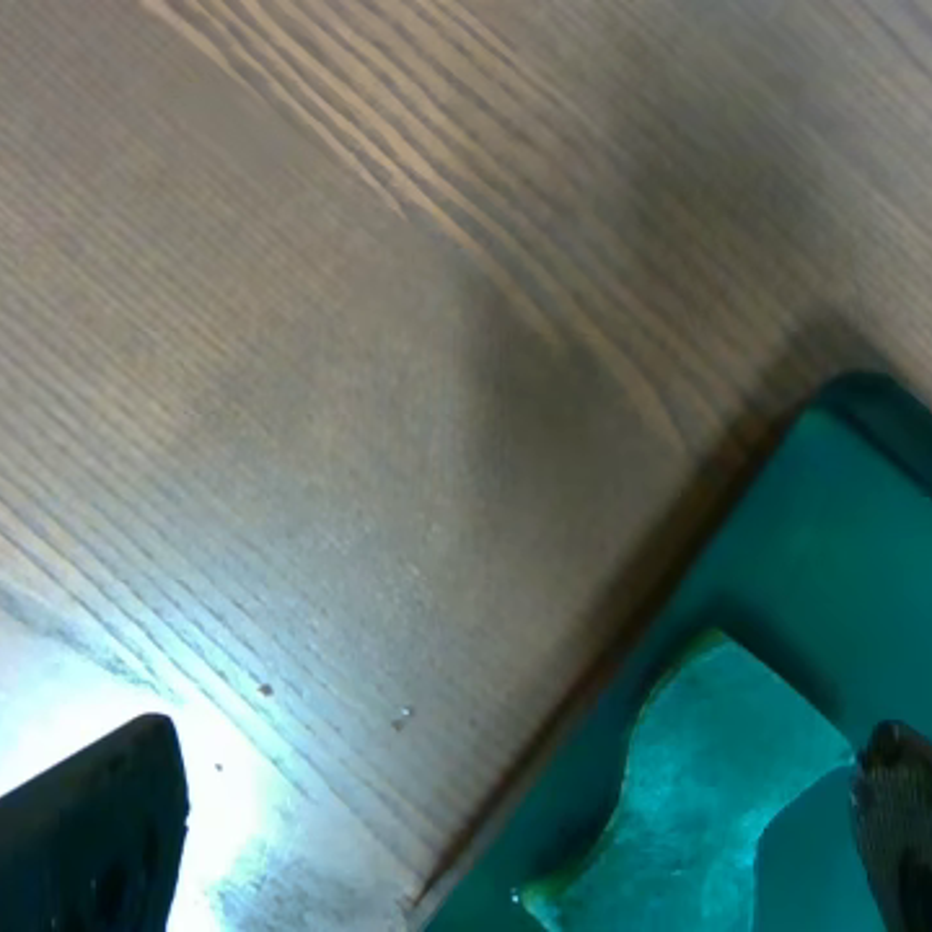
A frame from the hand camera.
**Question:** Sideways and up-down adjustment to point the claw at the sponge near [723, 780]?
**Answer:** Jog 69mm right and 146mm down.

**Question:** From the fingertips, how far forward (along the gripper axis) is the sponge near [723, 780]?
**Answer:** That'd be 136mm.

